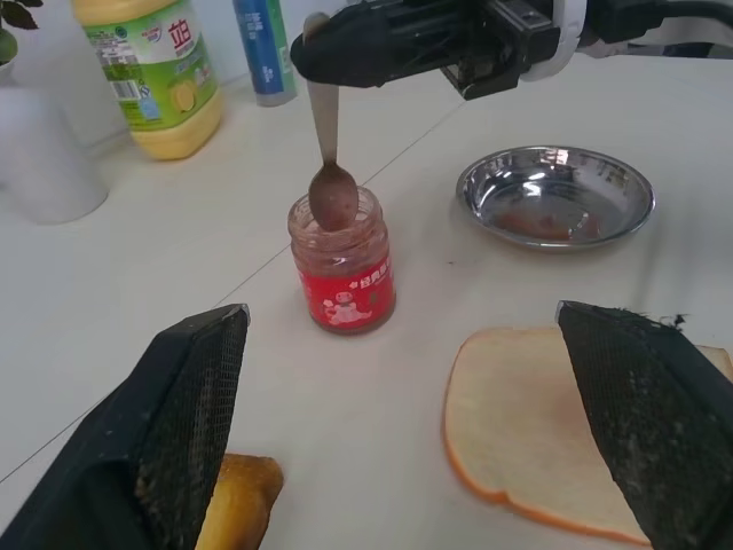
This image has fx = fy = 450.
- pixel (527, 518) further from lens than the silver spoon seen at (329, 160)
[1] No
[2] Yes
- 1
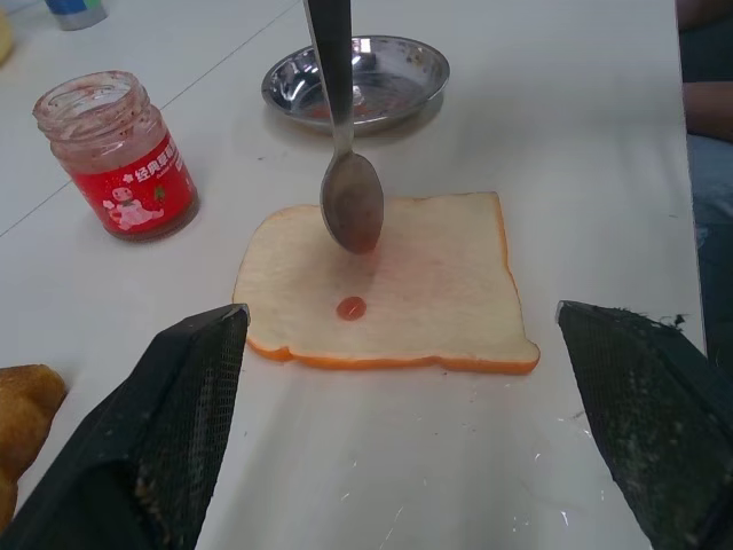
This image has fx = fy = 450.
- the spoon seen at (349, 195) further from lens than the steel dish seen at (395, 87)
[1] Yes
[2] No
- 2
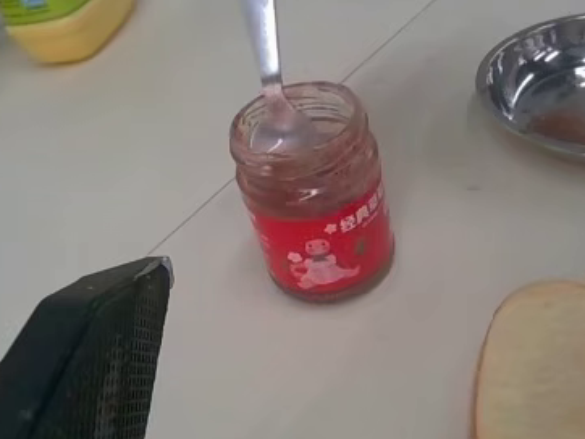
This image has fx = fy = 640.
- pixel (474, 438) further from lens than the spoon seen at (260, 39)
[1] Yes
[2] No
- 2
